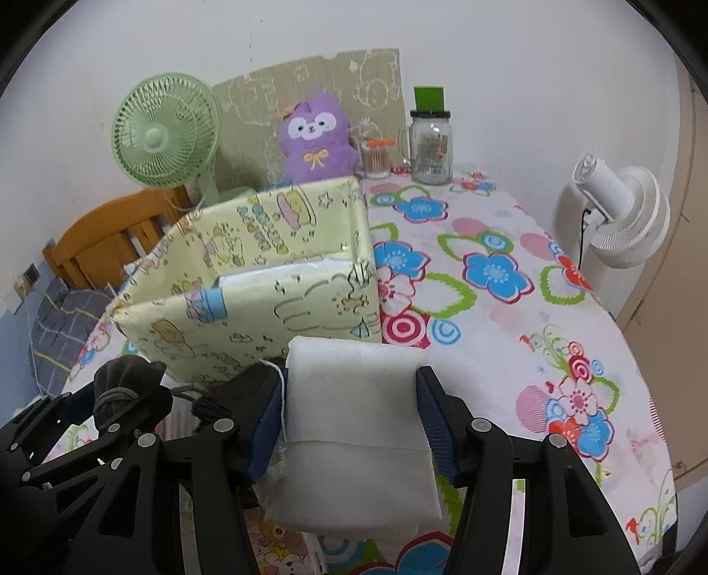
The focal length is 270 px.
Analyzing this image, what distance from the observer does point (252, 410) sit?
3.27 inches

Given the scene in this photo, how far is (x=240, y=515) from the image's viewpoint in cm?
4.5

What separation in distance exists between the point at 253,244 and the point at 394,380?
22.2 centimetres

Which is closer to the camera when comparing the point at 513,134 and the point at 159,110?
the point at 159,110

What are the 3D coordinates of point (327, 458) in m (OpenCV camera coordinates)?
(-0.009, 0.058, 0.090)

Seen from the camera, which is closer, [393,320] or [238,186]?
[393,320]

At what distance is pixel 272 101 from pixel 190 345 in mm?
543

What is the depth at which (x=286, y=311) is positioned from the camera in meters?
0.146

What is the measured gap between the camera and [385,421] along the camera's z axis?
0.107 metres

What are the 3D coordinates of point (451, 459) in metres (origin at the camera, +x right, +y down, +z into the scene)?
(0.030, 0.047, 0.068)

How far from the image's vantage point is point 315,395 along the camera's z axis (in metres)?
0.106

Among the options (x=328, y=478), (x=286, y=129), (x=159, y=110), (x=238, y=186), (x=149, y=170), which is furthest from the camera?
(x=238, y=186)

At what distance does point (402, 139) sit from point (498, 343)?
1.627 ft

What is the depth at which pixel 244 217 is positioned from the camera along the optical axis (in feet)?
0.837

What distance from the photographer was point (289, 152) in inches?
17.42

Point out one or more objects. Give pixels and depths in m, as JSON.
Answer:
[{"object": "white cloth bag", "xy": [354, 425], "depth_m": 0.102}, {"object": "yellow cartoon box", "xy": [266, 283], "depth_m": 0.136}, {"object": "flowery table", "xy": [509, 319], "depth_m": 0.215}, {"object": "dark gray pouch", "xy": [128, 385], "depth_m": 0.106}]

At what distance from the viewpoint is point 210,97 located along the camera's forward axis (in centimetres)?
29.2

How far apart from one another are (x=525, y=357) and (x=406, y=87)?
1.788ft
